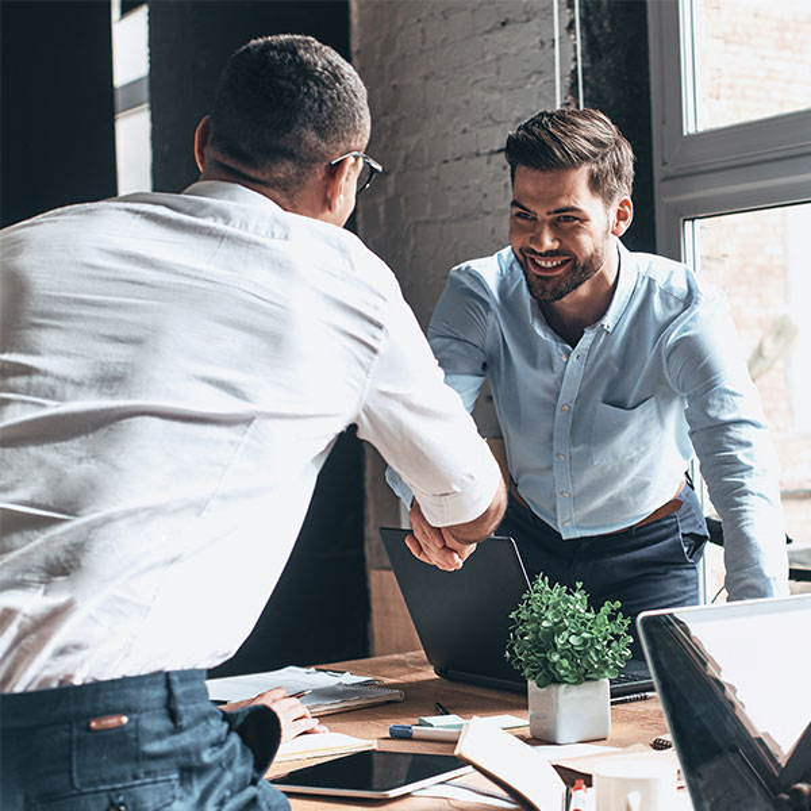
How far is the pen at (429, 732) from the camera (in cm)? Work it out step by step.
Edge pixels: (388, 730), (459, 735)
True size across the view ≈ 9.9 cm
Size in the image = √((459 - 388)² + (735 - 730)²) = 71 px
Focal length ≈ 1070 px
Depth = focal length × true size / size in the image = 1070 × 9.9 / 71 = 149.2 cm
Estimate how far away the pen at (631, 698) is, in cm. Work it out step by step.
Edge pixels: (610, 701), (650, 696)
True size across the view ≈ 6.3 cm
Size in the image = √((650 - 610)² + (701 - 696)²) = 40 px
Depth = focal length × true size / size in the image = 1070 × 6.3 / 40 = 168.5 cm
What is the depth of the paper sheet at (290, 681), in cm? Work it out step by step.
Edge pixels: (210, 698), (366, 675)
True size across the view ≈ 27.0 cm
Size in the image = √((366 - 210)² + (698 - 675)²) = 158 px
Depth = focal length × true size / size in the image = 1070 × 27.0 / 158 = 182.8 cm
